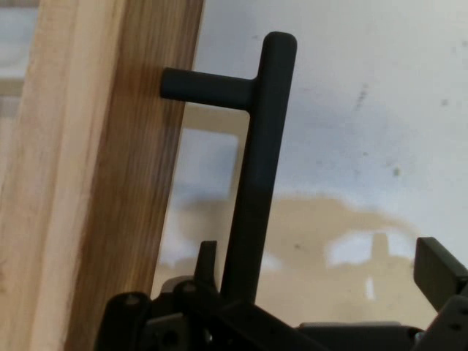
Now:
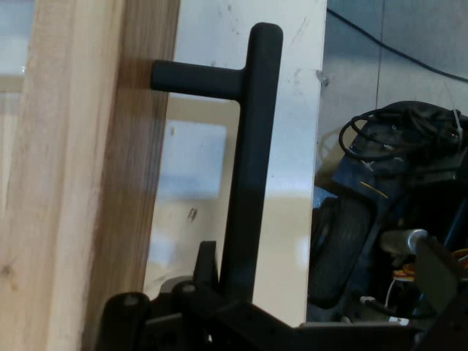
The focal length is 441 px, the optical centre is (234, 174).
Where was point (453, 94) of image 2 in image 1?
out of view
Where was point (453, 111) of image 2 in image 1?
out of view
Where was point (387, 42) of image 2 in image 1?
out of view
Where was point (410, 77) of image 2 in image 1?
out of view
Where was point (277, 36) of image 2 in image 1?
moved
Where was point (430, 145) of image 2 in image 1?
out of view
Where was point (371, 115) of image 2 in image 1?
out of view
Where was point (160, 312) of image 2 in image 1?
on the gripper
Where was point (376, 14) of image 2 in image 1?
out of view
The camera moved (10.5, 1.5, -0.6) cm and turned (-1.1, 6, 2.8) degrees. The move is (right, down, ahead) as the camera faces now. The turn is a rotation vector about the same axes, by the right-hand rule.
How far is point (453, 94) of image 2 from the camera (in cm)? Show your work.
In image 1: out of view, so can't triangulate
Depth by eye ≈ 110.3 cm
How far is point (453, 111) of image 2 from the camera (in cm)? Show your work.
In image 1: out of view, so can't triangulate
Depth by eye ≈ 79.5 cm
